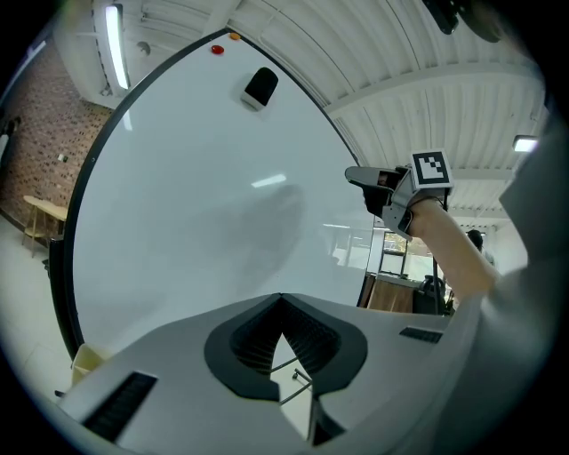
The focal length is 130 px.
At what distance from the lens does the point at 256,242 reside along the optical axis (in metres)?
0.252

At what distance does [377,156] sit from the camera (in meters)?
1.876

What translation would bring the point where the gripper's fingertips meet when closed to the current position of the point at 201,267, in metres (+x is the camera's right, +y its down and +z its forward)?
(-0.136, 0.012, 0.077)

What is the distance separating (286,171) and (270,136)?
0.276 ft

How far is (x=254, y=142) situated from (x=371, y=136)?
218.7 centimetres

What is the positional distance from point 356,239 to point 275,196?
0.529m

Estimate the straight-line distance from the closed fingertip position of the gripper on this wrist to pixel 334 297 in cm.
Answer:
52.0

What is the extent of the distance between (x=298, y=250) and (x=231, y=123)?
309mm

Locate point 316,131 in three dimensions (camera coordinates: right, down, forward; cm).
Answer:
(10.2, -29.9, 36.4)

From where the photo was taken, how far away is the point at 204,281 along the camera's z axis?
190 millimetres

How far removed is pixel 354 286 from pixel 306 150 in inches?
29.23

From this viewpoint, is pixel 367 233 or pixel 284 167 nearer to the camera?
pixel 284 167

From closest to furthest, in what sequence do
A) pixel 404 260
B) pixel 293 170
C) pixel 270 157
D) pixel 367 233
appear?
pixel 270 157 → pixel 293 170 → pixel 367 233 → pixel 404 260

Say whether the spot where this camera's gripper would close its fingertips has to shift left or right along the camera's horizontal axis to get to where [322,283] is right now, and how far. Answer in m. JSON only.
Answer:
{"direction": "right", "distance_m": 0.124}

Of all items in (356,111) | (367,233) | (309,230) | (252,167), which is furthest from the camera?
(356,111)

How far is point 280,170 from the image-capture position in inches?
11.01

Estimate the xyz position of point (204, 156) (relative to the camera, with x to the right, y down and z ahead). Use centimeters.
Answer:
(-12.3, -10.8, 17.8)

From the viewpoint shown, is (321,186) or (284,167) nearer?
(284,167)

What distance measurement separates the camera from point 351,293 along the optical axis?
67.0 cm

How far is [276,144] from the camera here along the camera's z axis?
10.51 inches

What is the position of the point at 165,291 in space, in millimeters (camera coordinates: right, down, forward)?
(-174, 98, 149)

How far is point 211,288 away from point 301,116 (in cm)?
46.6

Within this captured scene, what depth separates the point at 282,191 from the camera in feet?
0.938

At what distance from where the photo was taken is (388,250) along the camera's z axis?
457.2cm

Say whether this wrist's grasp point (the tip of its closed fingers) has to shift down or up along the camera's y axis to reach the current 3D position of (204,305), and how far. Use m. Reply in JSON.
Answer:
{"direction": "down", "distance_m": 0.081}

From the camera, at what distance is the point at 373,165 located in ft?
6.964
